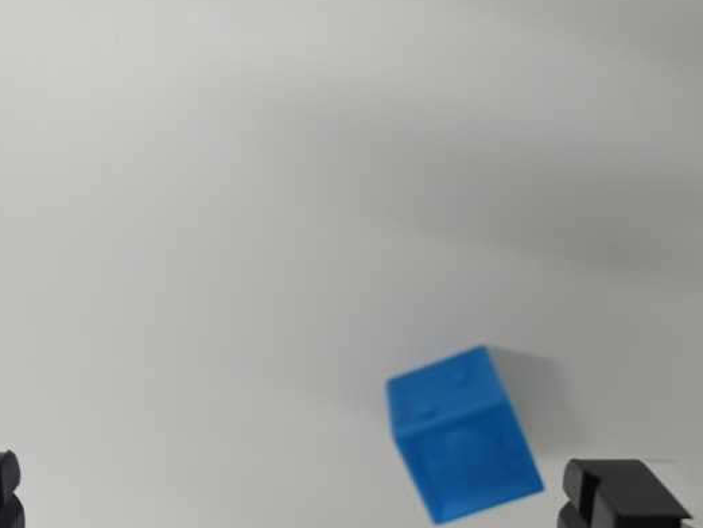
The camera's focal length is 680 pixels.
What's the grasp width for the blue cube? -> about 53 millimetres
Estimate depth: the blue cube. -> about 309 millimetres
